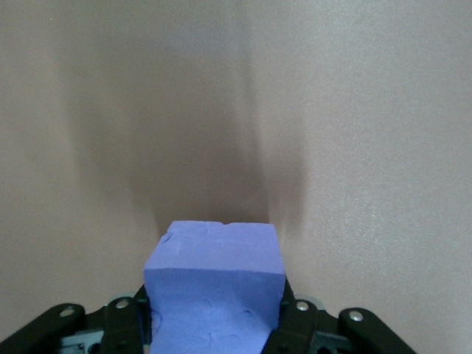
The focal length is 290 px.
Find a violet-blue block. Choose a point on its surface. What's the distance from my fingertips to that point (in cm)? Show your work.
Where the fingertips would meet: pixel (220, 288), depth ≈ 16.4 cm
Violet-blue block: pixel (215, 276), depth ≈ 11.4 cm
Ahead = object depth - fingertip depth = 11.4 - 16.4 = -5.0 cm
Right of the fingertips ≈ 0.1 cm
Down from the fingertips ≈ -2.4 cm
Straight-line distance = √(ahead² + right² + down²) = √((-5.0)² + 0.1² + (-2.4)²) = 5.5 cm
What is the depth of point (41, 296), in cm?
21.6
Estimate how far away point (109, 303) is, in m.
0.116
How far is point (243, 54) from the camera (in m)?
0.160
